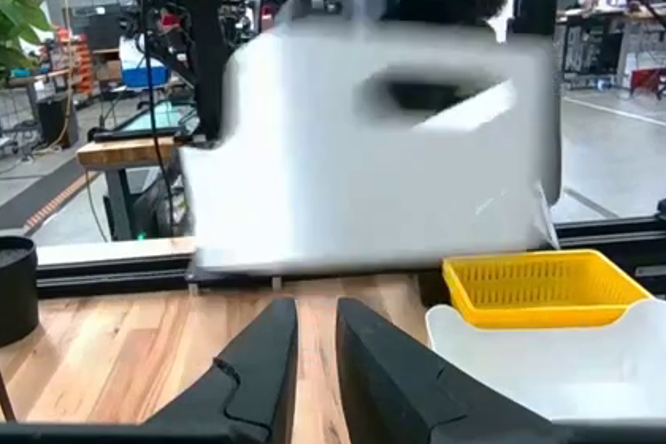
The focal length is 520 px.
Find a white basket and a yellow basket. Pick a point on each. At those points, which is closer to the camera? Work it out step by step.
White basket: pixel (616, 371), depth ≈ 42.6 cm
Yellow basket: pixel (543, 290), depth ≈ 53.6 cm
Comparison: 42.6 < 53.6
Closer: white basket
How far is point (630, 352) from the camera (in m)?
0.42
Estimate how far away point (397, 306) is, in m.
0.59
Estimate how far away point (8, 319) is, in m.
0.58
